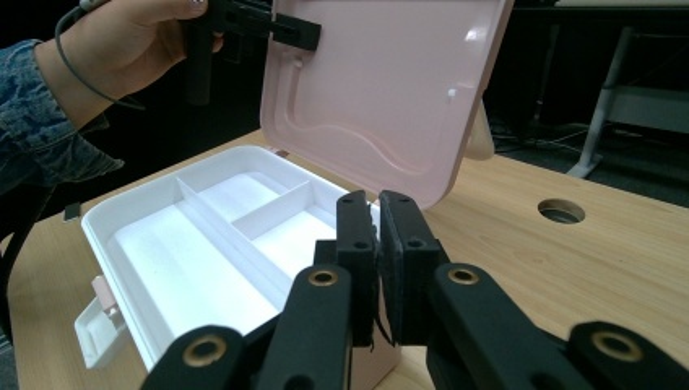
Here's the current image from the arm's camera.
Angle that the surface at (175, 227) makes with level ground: 2 deg
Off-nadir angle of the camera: 56 deg
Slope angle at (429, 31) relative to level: 69 deg
